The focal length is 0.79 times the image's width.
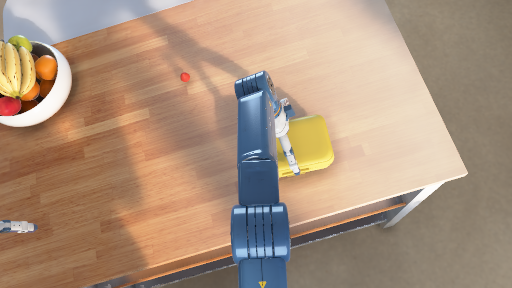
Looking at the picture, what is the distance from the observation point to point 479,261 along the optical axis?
5.838 ft

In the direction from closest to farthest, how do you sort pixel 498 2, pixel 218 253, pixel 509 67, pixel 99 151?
pixel 99 151 → pixel 218 253 → pixel 509 67 → pixel 498 2

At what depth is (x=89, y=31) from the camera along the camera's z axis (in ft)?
4.452

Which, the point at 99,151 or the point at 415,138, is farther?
the point at 99,151

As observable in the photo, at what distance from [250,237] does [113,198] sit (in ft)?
2.140

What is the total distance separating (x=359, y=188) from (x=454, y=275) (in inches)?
40.78

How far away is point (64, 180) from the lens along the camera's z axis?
1179mm

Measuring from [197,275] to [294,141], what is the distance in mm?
975

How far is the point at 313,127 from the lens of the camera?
3.453 ft

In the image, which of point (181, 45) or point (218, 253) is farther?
point (218, 253)

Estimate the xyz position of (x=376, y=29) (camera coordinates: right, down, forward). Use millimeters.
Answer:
(357, -339, 1210)

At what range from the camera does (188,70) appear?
4.098 feet

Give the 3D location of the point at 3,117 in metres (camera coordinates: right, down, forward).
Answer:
(-0.725, -0.076, 1.173)

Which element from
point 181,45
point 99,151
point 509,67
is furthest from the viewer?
point 509,67

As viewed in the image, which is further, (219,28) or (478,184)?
(478,184)

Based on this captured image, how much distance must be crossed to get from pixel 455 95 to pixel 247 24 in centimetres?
129.1

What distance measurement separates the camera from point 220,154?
114.2 centimetres

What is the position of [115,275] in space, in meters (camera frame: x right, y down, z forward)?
(-0.367, 0.343, 1.066)

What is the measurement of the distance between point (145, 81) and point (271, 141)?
66.5 cm

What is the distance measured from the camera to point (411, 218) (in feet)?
6.161

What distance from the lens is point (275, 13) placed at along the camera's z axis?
4.191 ft

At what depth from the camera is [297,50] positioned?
4.009 ft

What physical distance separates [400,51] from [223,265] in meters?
1.101
